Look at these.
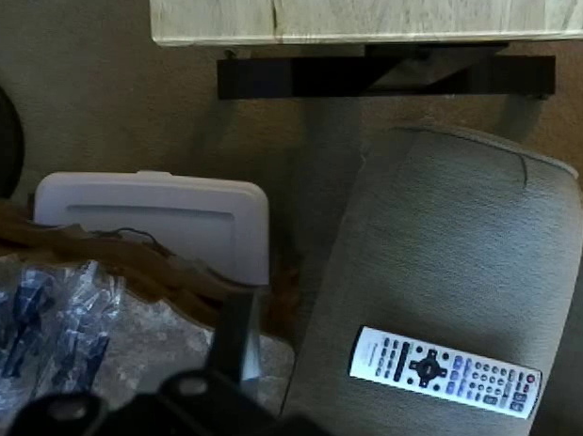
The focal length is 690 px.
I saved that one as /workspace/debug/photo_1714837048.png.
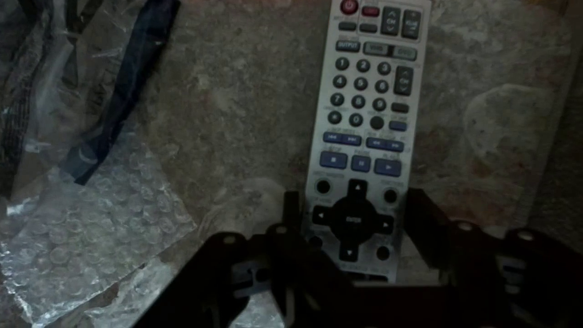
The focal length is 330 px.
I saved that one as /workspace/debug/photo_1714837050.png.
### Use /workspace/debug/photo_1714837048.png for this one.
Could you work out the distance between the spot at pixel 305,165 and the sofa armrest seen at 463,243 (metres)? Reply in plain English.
~0.755m

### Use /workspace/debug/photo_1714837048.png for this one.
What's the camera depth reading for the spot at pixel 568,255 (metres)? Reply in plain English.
About 0.724m from the camera.

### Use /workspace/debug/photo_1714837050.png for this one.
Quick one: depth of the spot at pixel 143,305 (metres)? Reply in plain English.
Roughly 0.191m.

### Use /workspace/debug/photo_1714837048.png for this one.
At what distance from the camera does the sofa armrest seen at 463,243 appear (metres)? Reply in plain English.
I'd say 0.694m.

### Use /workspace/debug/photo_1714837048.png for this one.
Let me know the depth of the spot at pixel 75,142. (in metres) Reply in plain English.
Maybe 1.440m.

